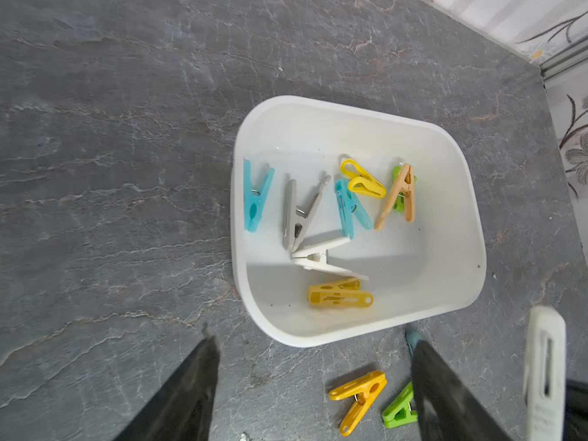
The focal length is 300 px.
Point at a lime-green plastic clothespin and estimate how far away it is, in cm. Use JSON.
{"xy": [397, 415], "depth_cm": 27.2}
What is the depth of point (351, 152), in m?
0.310
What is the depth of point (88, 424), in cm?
17.5
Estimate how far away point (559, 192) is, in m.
0.536
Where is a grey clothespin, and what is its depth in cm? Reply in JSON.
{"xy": [297, 219], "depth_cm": 25.4}
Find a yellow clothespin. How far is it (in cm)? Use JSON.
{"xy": [365, 184], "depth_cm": 28.6}
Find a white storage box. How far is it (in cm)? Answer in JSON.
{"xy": [424, 259], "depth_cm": 32.8}
